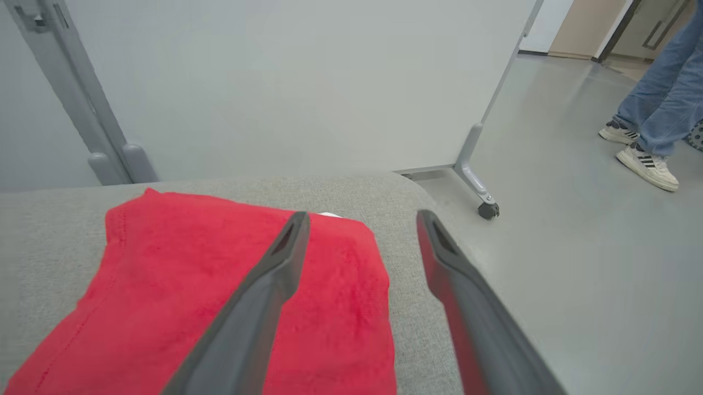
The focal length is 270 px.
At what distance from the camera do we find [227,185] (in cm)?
30.5

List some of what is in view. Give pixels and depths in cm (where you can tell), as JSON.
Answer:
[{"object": "garment", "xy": [180, 285]}, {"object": "pale wheeled partition", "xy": [286, 83], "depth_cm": 57.0}]

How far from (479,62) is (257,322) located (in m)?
0.79

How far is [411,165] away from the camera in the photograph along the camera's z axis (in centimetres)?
87.3

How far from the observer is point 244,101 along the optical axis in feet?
1.87

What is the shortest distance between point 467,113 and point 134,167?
86.0 centimetres

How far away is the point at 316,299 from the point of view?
0.20 meters

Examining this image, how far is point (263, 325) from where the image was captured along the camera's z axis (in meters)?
0.06

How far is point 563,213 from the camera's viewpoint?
3.494 ft

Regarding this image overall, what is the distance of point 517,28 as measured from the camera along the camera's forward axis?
0.63 meters

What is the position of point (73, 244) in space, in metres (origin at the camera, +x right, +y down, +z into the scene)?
(-0.242, 0.044, 0.223)

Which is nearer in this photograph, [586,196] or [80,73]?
[80,73]

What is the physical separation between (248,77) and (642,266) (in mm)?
1373

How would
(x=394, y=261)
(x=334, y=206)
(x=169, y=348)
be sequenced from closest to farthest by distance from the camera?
1. (x=169, y=348)
2. (x=394, y=261)
3. (x=334, y=206)

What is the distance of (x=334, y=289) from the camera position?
20.7 centimetres

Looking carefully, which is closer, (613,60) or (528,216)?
(528,216)

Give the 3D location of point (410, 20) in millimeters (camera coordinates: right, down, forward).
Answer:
(120, -359, 551)

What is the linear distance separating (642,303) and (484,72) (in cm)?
86.9
